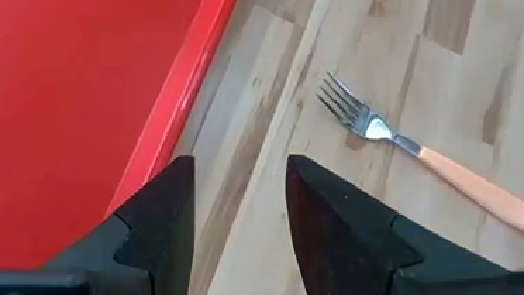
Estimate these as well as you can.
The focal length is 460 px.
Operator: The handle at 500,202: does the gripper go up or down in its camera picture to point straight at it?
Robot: Down.
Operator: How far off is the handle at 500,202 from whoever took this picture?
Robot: The handle at 500,202 sits about 34.8 cm away.
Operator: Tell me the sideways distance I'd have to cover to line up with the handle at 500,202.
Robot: 21.7 cm right to line up with the handle at 500,202.
